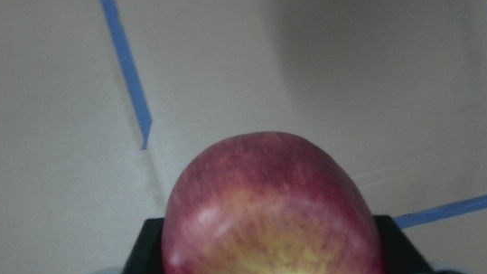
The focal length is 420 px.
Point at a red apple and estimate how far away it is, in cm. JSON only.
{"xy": [267, 222], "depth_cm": 12.1}
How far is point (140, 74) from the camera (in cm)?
28.7
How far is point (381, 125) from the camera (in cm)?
28.4
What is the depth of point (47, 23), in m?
0.28
